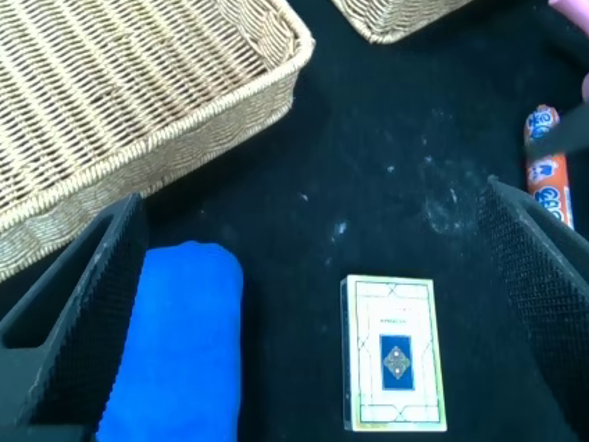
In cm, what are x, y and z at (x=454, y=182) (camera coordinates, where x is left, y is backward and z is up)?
(-12.8, -36.2, 3.1)

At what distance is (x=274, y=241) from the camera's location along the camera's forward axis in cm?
31.5

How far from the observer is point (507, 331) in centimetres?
32.7

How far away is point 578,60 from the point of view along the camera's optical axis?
0.442 m

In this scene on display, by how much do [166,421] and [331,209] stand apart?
18.0 centimetres

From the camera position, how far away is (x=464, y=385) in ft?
1.003

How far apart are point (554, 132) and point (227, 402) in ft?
0.935

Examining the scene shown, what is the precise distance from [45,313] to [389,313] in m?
0.246

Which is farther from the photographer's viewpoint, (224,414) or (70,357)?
(224,414)

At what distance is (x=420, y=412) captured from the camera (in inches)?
10.92

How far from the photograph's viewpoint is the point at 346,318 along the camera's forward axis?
29.2 centimetres

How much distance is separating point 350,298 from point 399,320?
35mm

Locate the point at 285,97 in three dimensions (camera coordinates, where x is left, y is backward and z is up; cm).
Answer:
(0.7, -32.1, 8.8)

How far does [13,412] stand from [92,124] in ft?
0.953

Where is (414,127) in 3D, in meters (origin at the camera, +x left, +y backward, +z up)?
(-0.099, -0.374, 0.078)

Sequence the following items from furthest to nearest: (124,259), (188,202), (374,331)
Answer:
(188,202) > (374,331) > (124,259)

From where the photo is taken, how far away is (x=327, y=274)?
0.314m

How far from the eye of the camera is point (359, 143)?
0.357 metres

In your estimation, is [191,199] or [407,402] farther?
[191,199]

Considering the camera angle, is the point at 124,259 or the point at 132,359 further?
the point at 132,359

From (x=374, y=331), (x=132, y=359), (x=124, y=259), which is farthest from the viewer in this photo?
(x=374, y=331)

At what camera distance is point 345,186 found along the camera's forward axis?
0.341 meters

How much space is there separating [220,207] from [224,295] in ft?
0.281
